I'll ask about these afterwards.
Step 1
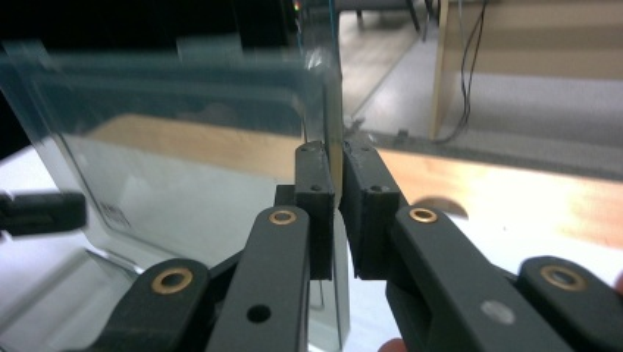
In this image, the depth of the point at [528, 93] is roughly 1.69 m.
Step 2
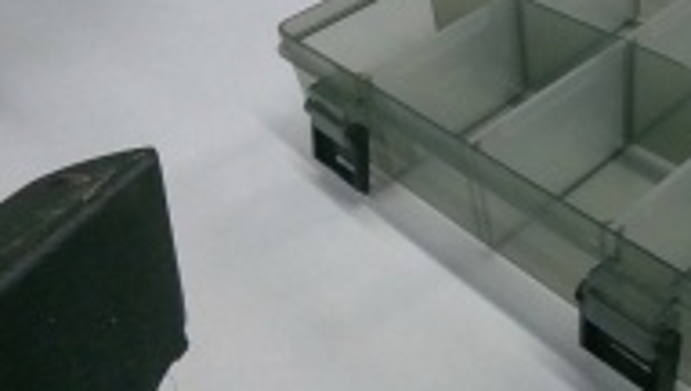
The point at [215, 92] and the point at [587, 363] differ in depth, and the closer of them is the point at [587, 363].
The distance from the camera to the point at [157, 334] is 0.09 m.
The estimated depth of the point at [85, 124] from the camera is 0.33 m.
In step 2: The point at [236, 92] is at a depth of 0.33 m.
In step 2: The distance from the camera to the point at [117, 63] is 0.37 m.
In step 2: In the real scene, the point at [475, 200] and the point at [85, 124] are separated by 0.18 m, point to point.
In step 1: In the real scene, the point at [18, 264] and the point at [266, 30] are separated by 1.18 m, point to point.
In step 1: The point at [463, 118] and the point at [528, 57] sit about 0.53 m from each other.
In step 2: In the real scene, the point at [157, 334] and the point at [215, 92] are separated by 0.25 m, point to point.
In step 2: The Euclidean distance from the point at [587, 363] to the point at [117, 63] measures 0.25 m.
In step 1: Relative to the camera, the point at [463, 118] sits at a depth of 1.61 m.
